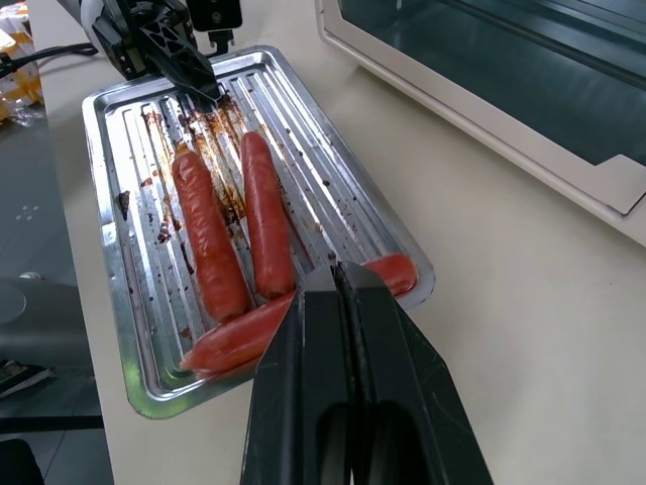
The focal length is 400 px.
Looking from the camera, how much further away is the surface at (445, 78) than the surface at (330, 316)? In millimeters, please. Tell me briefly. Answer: Close to 180mm.
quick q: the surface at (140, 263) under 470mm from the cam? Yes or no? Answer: yes
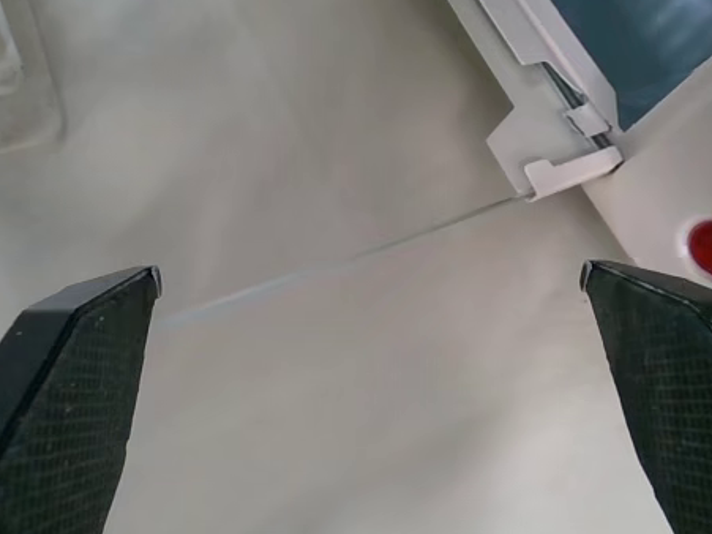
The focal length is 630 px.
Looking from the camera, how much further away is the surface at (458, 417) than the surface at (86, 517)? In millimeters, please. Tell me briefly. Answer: Close to 74mm.
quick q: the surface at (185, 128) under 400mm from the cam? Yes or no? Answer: yes
